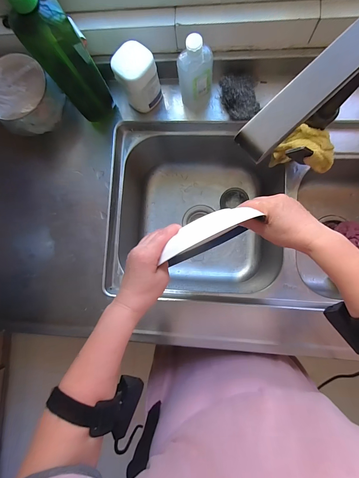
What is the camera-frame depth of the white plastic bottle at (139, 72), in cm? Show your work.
Opposite edges: (122, 44), (154, 107)
Physical size across the view ≈ 14.3 cm
Size in pixels = √((154 - 122)² + (107 - 44)²) = 71 px
Focal length ≈ 250 px
Depth = focal length · physical size / size in pixels = 250 · 14.3 / 71 = 50.4 cm
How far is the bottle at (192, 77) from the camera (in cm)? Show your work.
Opposite edges: (194, 32), (194, 113)
Physical size across the view ≈ 15.5 cm
Size in pixels = 113 - 32 = 81 px
Depth = focal length · physical size / size in pixels = 250 · 15.5 / 81 = 47.8 cm
